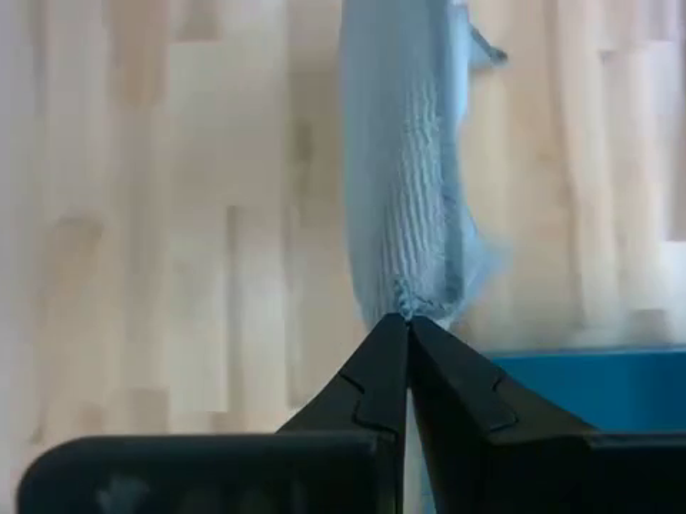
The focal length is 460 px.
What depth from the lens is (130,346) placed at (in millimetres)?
351

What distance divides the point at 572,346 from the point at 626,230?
0.344 ft

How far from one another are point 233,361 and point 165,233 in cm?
10.9

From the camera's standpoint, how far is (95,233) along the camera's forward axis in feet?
1.165

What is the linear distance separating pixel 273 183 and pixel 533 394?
313 mm

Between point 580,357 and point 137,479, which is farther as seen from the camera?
point 580,357

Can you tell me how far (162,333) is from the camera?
0.352 metres

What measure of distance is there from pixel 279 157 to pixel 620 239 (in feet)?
0.922

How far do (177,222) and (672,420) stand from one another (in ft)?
1.273

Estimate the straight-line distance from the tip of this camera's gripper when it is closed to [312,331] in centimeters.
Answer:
25.1

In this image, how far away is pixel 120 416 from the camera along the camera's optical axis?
348mm

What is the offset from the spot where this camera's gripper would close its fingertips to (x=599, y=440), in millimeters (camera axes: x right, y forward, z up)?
(2, -73, 4)

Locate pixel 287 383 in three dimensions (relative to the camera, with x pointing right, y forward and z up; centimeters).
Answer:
(-4.1, 35.1, -9.5)

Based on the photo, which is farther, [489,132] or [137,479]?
[489,132]

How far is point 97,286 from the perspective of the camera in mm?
353

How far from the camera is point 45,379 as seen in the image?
349mm

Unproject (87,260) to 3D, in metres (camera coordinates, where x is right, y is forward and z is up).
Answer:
(-0.187, 0.354, -0.003)

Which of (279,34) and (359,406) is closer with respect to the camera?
(359,406)

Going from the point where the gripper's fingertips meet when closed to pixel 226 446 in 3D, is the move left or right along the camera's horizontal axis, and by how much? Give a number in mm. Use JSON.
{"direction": "left", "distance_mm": 27}

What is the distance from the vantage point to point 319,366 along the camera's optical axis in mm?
352

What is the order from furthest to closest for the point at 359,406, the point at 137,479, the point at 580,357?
the point at 580,357 > the point at 359,406 > the point at 137,479

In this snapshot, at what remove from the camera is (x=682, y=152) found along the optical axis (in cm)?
36.4

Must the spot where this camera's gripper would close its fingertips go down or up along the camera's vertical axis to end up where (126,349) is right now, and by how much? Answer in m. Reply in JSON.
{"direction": "down", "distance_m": 0.049}

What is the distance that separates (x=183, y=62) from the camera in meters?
0.363

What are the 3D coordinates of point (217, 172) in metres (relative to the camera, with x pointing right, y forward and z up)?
(-0.094, 0.359, 0.064)

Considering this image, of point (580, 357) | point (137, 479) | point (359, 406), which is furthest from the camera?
point (580, 357)

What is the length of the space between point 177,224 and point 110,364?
0.113 meters
